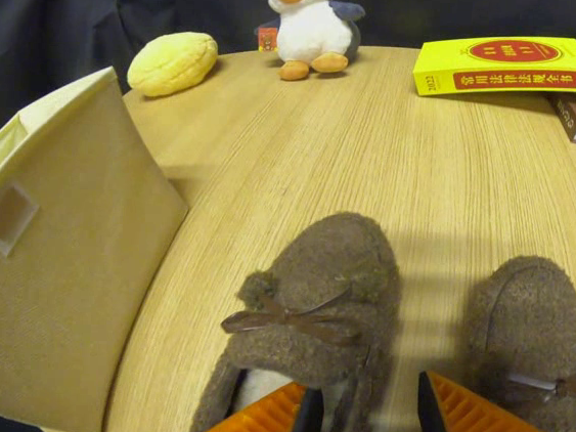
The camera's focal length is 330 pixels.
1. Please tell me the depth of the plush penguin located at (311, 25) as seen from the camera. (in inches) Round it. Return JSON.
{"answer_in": 17}
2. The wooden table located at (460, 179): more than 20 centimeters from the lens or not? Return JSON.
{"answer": true}
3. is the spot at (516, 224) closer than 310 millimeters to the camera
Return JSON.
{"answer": true}
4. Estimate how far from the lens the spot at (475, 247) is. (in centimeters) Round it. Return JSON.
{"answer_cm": 23}
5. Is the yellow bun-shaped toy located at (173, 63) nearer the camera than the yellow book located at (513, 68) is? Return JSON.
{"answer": false}
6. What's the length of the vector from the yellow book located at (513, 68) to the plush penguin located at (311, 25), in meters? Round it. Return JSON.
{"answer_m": 0.30}
